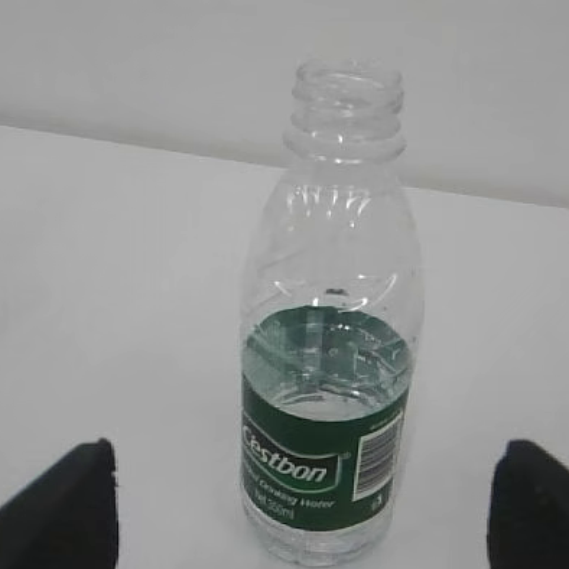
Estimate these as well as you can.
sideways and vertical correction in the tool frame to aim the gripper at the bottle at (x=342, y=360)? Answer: 15 millimetres right; 25 millimetres down
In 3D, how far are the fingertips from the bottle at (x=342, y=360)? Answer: Around 93 millimetres
